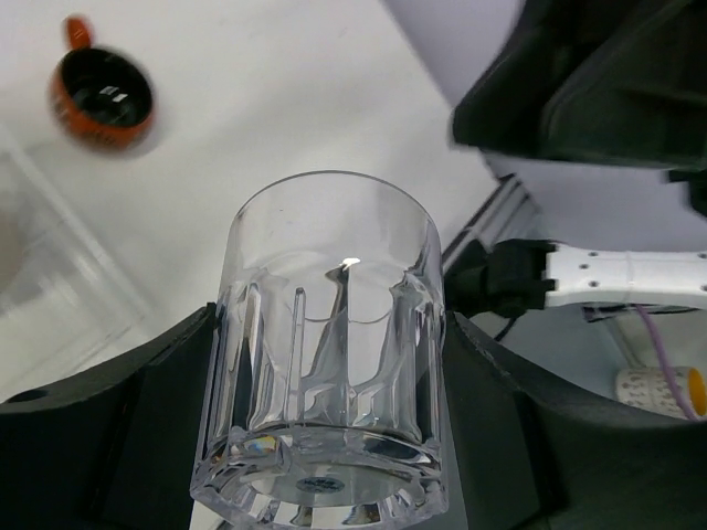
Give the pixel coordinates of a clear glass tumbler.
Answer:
(333, 353)

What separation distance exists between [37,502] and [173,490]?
0.148 ft

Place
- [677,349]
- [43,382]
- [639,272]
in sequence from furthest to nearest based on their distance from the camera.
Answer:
[677,349]
[639,272]
[43,382]

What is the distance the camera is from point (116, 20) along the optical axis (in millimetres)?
429

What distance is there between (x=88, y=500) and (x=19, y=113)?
41.6cm

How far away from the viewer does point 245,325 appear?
11.1cm

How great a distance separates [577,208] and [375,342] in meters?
0.759

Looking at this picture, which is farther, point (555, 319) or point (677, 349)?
point (677, 349)

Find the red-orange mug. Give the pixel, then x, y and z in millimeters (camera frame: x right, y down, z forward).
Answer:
(103, 93), at (-224, -158, 386)

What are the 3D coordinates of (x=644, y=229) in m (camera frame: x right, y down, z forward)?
(0.477, -0.063, 0.698)

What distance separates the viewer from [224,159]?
464 millimetres

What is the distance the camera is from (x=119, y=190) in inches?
15.65

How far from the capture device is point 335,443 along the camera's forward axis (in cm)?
9.0

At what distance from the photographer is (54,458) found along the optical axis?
0.062 metres

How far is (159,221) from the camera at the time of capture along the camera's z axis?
0.412 m

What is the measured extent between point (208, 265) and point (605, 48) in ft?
1.232

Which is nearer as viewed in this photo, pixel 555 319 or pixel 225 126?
pixel 225 126

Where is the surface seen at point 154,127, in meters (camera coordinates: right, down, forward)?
(-0.197, -0.140, 0.428)

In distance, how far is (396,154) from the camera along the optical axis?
0.615 m
